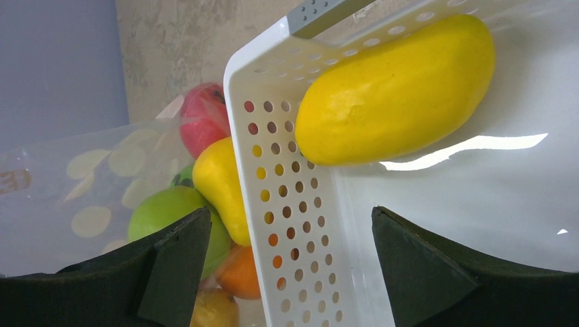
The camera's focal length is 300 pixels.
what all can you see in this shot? there's a white perforated basket with a yellow fruit-like item in it, a group of red, yellow, green and orange fruit-like items beside it, and two dark gripper fingers.
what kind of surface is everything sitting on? it looks like a speckled grey-brown surface, maybe a countertop or table.
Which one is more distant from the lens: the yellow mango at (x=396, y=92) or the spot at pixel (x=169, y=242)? The yellow mango at (x=396, y=92) is more distant.
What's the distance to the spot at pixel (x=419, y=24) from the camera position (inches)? It's roughly 5.8 inches from the lens.
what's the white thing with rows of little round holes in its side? it's a white plastic basket or bin with perforated sides.
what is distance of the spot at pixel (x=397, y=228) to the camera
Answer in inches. Estimated at 4.6 inches.
